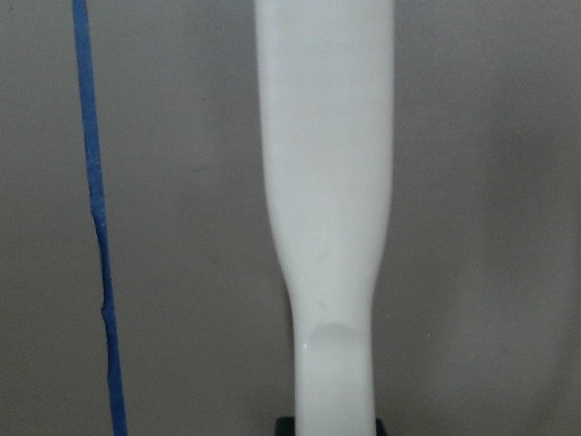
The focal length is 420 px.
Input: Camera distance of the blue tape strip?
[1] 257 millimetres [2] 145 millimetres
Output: 1
